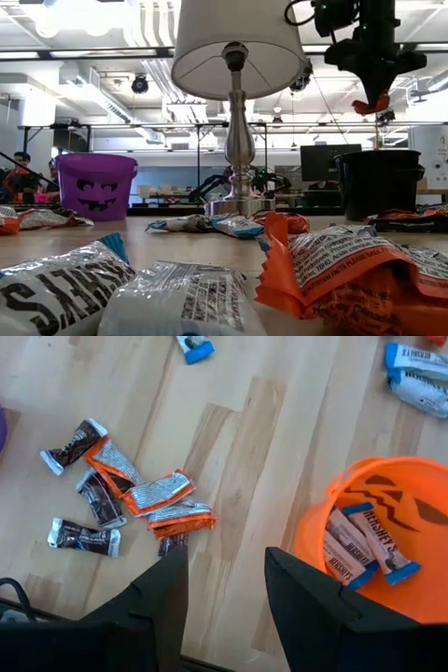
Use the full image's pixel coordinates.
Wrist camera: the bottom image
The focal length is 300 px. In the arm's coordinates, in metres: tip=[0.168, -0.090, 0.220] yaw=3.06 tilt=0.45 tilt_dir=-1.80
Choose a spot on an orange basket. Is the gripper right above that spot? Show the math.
Orange basket: at (422, 495)
Going straight down, the gripper lands at: (195, 543)
Gap right in the picture ≈ 0.206 m
Gap up in the picture ≈ 0.045 m
Picture right, in the arm's axes = (cos(yaw), sin(yaw)) = (cos(3.06), sin(3.06)) = (-0.997, 0.082)
Picture up, in the arm's axes = (-sin(yaw), cos(yaw)) = (-0.082, -0.997)
Move = gap right × picture right + gap up × picture up = 0.206 × (-0.997, 0.082) + 0.045 × (-0.082, -0.997) = (-0.209, -0.028) m
Target = tip + move = (0.168, -0.090) + (-0.209, -0.028) = (-0.041, -0.118) m
Distance to move = √((-0.209)² + (-0.028)²) = 0.211 m
Lined up (within 0.02 m)? 0.211 ≥ 0.02, so no
